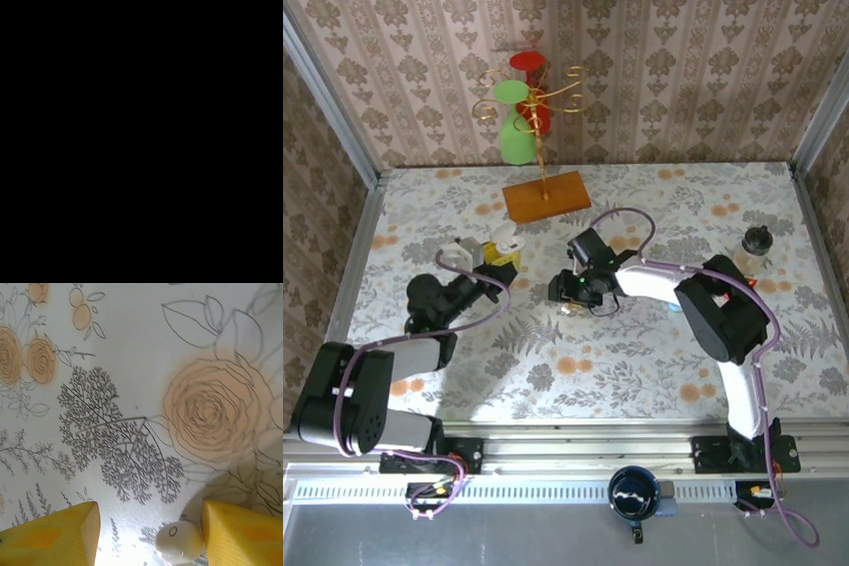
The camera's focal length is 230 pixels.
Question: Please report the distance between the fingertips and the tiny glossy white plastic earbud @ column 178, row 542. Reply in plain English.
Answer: It measures 1.7 cm.

